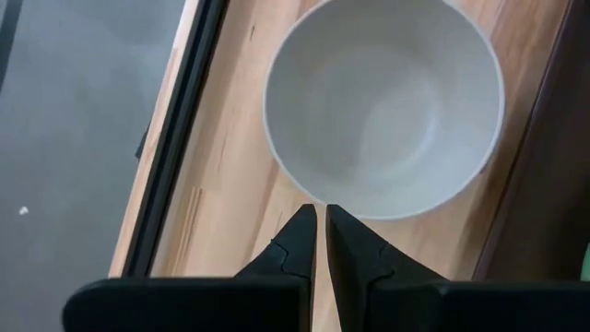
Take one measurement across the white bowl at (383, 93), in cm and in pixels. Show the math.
Real span ≈ 16.7 cm
Opposite edges: (264, 110), (503, 110)
Span in pixels = 503 - 264 = 239 px
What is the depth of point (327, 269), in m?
0.286
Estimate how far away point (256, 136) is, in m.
0.288
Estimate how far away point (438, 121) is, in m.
0.261
